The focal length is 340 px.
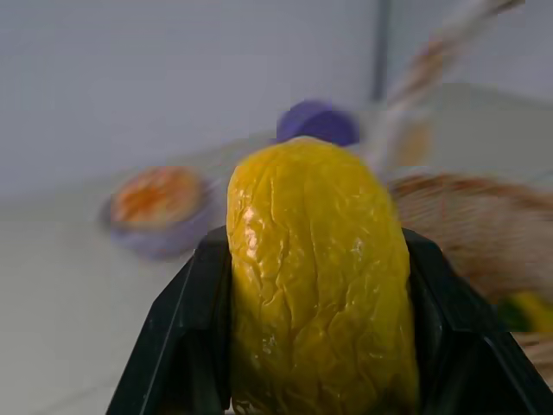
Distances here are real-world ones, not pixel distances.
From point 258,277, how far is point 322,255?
0.013 m

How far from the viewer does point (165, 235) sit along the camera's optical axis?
1.246 ft

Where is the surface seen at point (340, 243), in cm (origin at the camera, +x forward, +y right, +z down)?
(6.5, 1.2, 0.7)

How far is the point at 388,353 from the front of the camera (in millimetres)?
61

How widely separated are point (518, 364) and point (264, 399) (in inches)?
1.72

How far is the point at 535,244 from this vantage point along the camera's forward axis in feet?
0.883

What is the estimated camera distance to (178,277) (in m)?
0.071

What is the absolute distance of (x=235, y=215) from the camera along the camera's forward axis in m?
0.074

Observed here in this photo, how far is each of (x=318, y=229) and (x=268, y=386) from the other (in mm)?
31

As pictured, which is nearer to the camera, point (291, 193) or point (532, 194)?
point (291, 193)

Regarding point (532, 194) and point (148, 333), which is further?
point (532, 194)

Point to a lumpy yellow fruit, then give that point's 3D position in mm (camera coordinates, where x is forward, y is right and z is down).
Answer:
(316, 277), at (63, 7, 13)

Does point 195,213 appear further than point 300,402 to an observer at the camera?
Yes

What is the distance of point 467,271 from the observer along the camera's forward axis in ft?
0.989

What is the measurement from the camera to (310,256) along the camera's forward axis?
0.064 meters

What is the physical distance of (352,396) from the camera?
0.196 feet

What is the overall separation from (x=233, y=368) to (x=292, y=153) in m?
0.047

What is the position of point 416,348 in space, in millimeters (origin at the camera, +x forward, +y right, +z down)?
(65, 27, 27)
